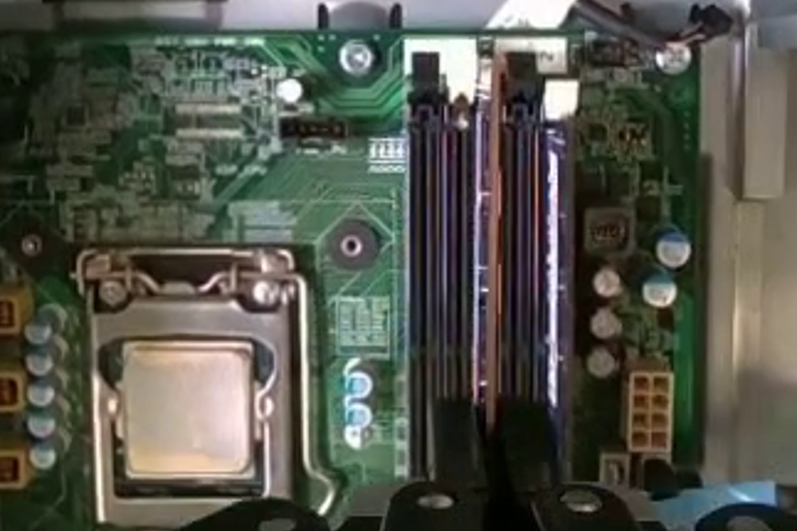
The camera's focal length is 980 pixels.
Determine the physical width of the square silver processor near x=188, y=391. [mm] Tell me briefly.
For the square silver processor near x=188, y=391, the width is 31 mm.
